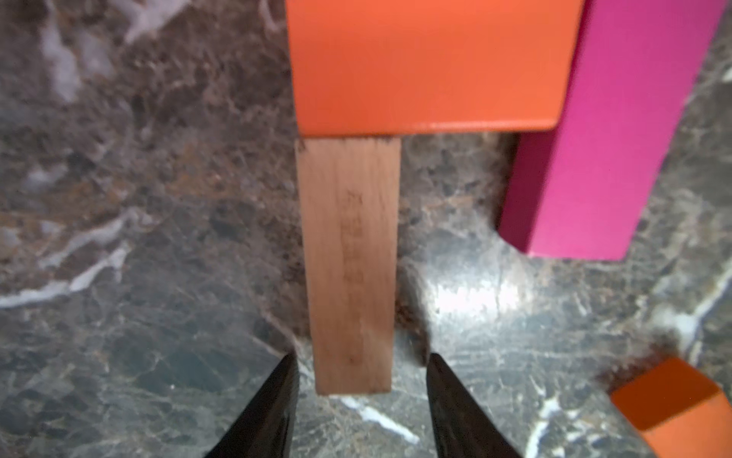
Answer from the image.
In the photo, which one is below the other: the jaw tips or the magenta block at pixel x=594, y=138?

In the photo, the jaw tips are below the magenta block at pixel x=594, y=138.

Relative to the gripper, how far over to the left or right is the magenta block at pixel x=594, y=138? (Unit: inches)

Roughly 2.2 in right for the magenta block at pixel x=594, y=138.

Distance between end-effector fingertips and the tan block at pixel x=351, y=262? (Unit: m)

Something like 0.049 m.

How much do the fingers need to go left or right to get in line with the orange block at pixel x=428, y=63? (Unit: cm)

Should be 1.4 cm right.

